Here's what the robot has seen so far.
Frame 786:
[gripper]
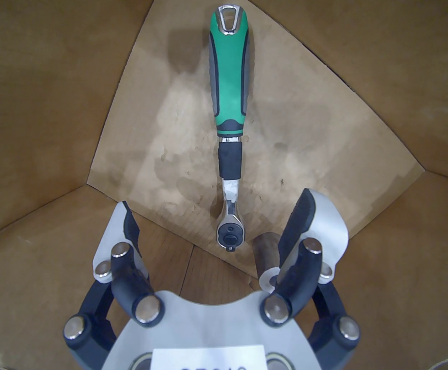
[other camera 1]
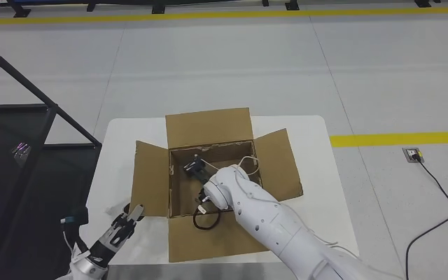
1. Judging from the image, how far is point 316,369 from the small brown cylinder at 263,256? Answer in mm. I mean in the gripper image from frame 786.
132 mm
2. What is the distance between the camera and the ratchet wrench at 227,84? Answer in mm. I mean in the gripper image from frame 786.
122 mm
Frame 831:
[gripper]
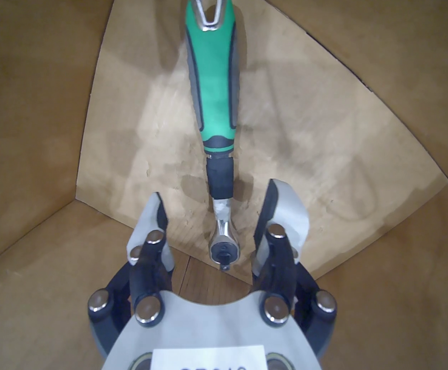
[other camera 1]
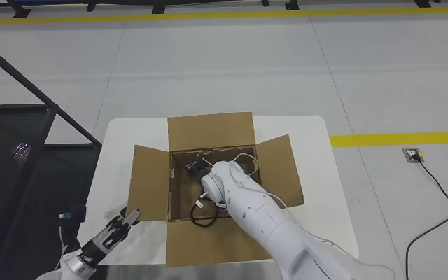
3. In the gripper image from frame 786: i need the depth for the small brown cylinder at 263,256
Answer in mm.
181 mm
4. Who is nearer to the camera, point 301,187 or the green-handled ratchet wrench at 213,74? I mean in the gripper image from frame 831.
The green-handled ratchet wrench at 213,74
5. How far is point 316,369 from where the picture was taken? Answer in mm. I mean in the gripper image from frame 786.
51 mm
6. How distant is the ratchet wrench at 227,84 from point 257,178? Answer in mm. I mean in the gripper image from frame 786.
94 mm
